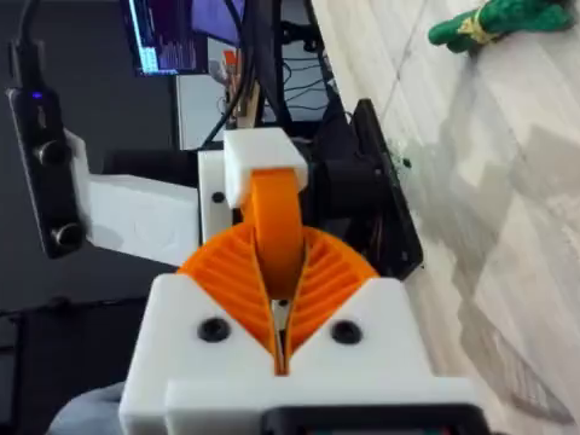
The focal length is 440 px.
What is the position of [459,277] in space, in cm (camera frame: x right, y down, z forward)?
(13.6, 4.8, 36.2)

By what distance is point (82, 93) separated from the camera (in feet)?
5.604

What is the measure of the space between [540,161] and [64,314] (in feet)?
4.613

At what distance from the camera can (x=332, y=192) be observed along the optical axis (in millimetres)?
436

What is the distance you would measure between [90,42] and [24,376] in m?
1.294

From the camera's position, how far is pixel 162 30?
4.891 feet

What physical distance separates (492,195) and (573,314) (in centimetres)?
9.3

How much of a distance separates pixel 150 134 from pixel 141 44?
1.150 feet

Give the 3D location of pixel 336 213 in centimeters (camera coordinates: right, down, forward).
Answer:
(4.6, -0.4, 44.7)

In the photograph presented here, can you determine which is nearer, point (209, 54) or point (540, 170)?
point (540, 170)

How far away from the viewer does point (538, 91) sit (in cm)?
27.1

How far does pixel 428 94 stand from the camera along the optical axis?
385 mm

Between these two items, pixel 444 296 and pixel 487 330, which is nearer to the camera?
pixel 487 330

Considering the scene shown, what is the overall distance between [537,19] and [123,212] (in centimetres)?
28.1

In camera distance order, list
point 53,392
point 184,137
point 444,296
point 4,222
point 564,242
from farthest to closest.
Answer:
1. point 184,137
2. point 4,222
3. point 53,392
4. point 444,296
5. point 564,242

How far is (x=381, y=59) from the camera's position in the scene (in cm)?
46.6

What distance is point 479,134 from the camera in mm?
326

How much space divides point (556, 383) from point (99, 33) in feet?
6.545

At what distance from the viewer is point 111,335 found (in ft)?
4.426

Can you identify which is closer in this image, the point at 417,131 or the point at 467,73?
the point at 467,73

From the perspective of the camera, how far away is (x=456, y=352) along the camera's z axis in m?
0.375

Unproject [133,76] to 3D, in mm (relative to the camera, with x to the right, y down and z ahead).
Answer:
(-640, -576, 1772)

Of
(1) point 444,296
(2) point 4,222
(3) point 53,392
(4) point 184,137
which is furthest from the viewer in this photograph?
(4) point 184,137
